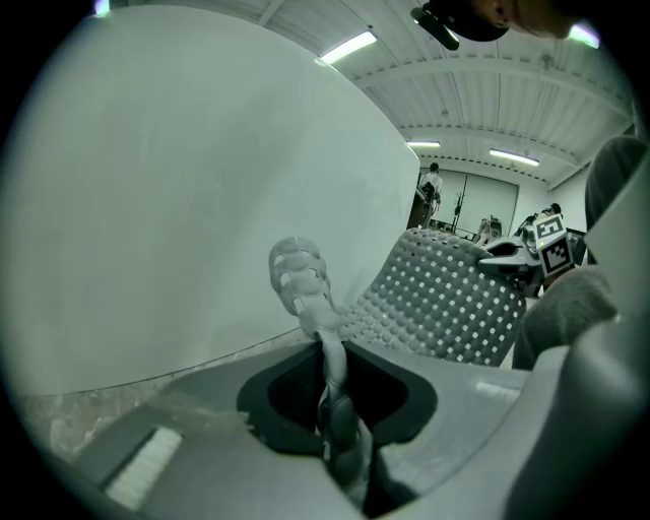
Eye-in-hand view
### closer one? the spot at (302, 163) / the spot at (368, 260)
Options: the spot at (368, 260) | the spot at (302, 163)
the spot at (302, 163)

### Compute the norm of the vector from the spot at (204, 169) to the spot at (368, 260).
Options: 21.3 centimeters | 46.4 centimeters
46.4 centimeters

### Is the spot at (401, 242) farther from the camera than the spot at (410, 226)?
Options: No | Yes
No

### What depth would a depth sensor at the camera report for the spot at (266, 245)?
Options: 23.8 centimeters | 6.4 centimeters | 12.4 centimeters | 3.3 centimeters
23.8 centimeters

